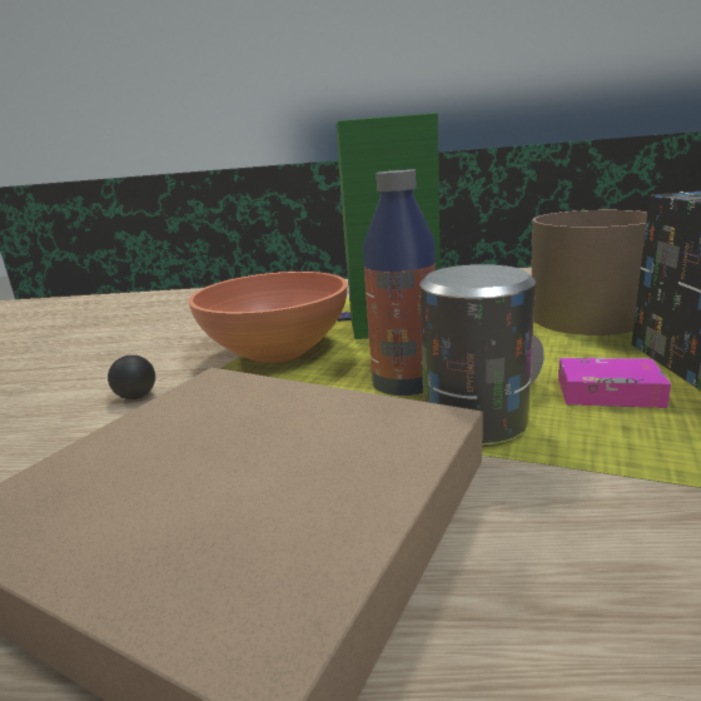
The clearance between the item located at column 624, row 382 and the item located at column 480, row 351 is 3.8 cm.
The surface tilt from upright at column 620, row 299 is 3 deg.
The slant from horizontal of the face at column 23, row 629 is 90 deg.
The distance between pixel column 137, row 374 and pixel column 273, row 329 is 12.3 cm.
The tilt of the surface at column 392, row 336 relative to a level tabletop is 90 deg.
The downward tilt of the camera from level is 21 deg.
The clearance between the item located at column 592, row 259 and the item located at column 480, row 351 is 17.6 cm.
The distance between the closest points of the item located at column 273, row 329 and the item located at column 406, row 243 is 4.8 cm.
